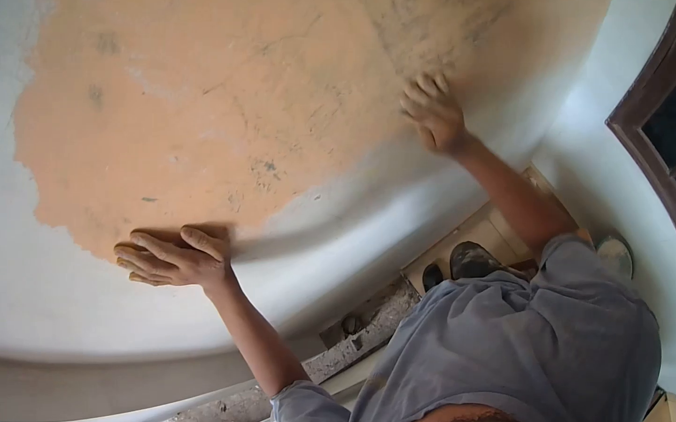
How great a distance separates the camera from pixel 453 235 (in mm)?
1489

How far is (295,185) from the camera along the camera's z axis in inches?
14.79

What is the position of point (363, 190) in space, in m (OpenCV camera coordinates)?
(0.043, -0.034, 0.486)

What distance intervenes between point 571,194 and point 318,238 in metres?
1.57

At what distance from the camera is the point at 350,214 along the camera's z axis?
0.54m

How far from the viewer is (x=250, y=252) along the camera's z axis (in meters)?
0.43

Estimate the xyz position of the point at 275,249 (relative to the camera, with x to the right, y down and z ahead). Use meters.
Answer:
(-0.107, 0.066, 0.480)

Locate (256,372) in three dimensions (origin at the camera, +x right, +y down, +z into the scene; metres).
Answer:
(-0.130, 0.251, 0.388)

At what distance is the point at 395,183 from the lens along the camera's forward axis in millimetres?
522

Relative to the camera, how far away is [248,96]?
0.23 meters

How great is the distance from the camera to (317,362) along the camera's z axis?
1.75 meters

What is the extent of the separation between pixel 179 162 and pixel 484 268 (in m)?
0.69

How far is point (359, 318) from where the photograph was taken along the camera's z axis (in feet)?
5.67

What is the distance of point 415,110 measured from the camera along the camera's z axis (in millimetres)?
354

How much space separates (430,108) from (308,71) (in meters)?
0.19

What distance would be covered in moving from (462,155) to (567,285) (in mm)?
256

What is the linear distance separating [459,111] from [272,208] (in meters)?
0.30
